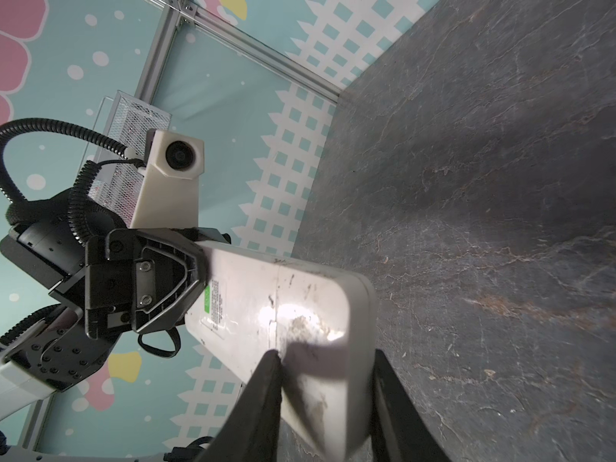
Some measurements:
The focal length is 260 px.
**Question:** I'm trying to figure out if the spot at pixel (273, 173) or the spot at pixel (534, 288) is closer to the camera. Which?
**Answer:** spot at pixel (534, 288)

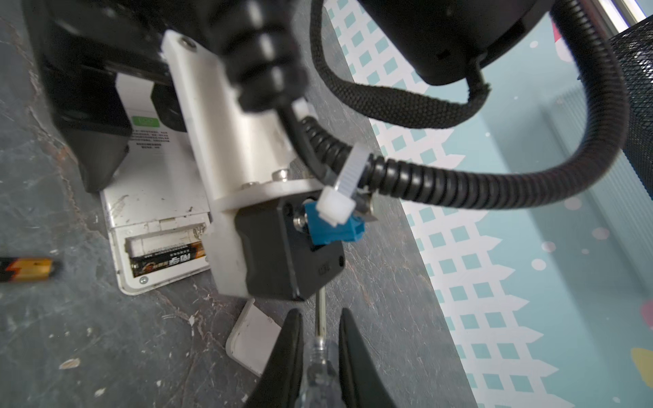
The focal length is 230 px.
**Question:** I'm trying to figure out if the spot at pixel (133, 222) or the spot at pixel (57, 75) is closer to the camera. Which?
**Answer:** spot at pixel (57, 75)

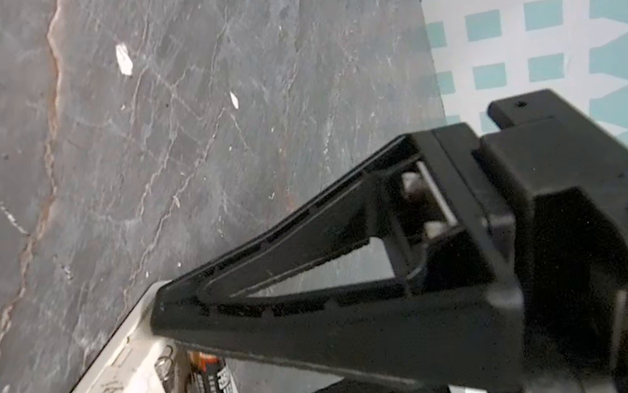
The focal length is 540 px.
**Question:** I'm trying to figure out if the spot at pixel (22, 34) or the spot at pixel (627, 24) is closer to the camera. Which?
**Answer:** spot at pixel (22, 34)

